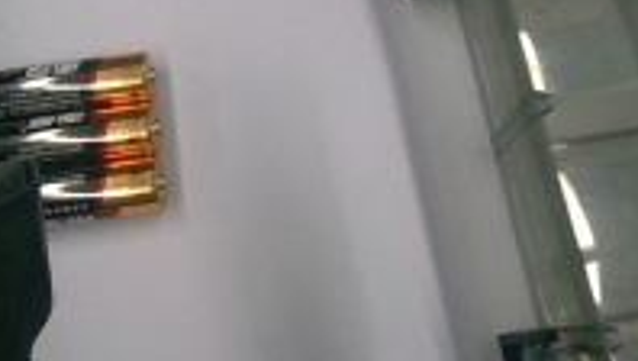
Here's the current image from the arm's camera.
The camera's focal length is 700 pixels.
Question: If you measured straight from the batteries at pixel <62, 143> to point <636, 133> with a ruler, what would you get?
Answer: Just about 14.9 cm.

